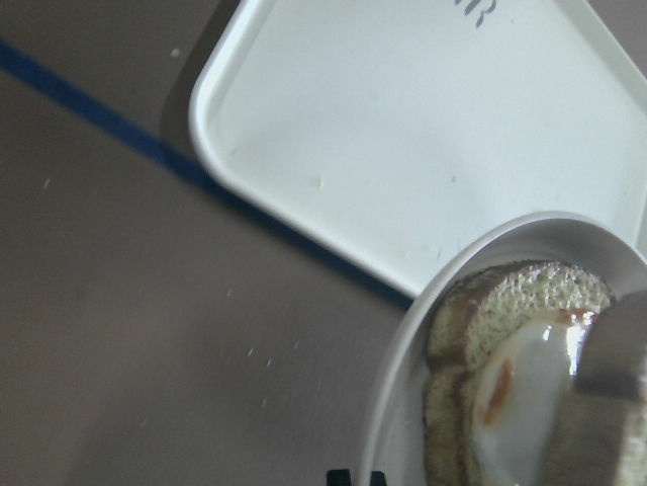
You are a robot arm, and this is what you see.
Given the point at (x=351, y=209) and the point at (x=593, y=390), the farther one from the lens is the point at (x=351, y=209).
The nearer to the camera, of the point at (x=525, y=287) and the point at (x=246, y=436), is the point at (x=525, y=287).
